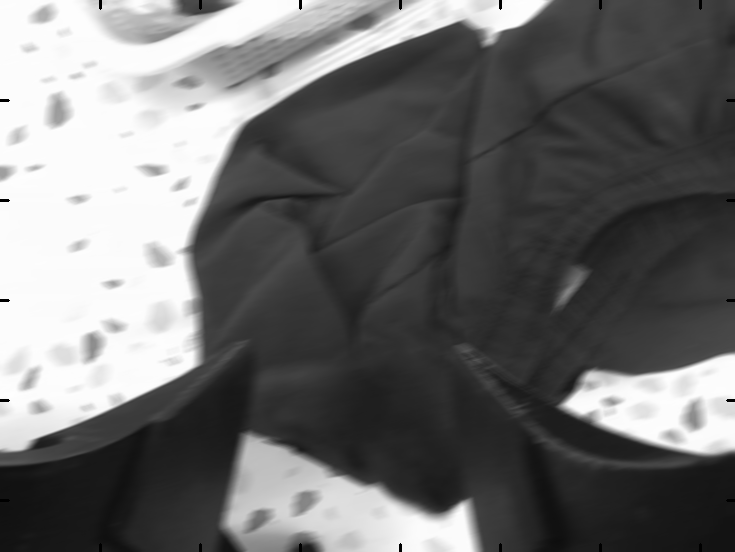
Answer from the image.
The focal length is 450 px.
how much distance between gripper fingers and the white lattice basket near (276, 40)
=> 20.4 cm
